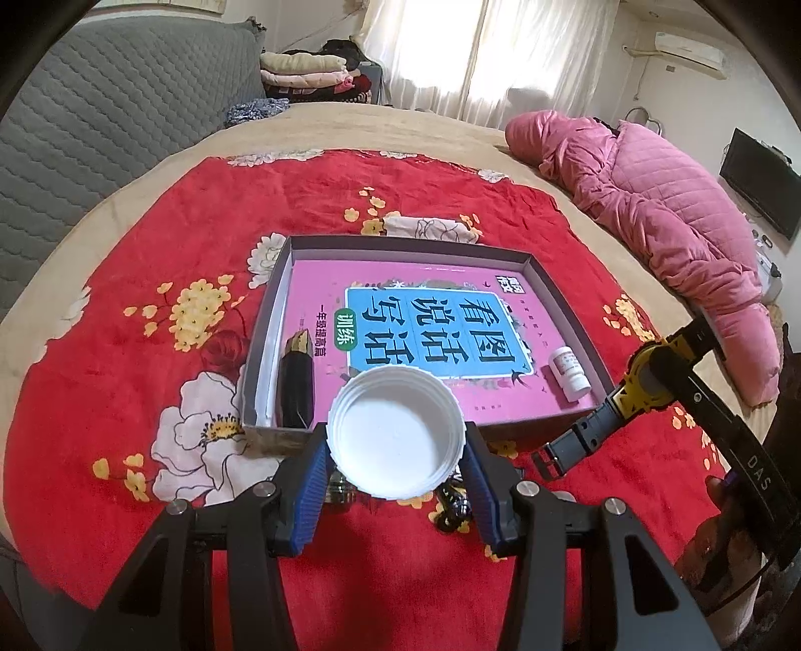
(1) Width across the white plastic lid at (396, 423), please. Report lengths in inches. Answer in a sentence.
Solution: The width of the white plastic lid at (396, 423) is 1.9 in.
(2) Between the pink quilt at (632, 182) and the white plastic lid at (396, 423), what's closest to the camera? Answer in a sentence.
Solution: Between the white plastic lid at (396, 423) and the pink quilt at (632, 182), the nearer to the camera turns out to be the white plastic lid.
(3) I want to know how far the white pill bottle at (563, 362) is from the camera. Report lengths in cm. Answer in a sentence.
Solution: Along the camera's viewing axis, the white pill bottle at (563, 362) is 25.0 cm out.
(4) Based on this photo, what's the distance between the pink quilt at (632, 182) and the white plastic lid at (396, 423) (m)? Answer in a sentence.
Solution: The actual distance between the pink quilt at (632, 182) and the white plastic lid at (396, 423) is close to 1.010 m.
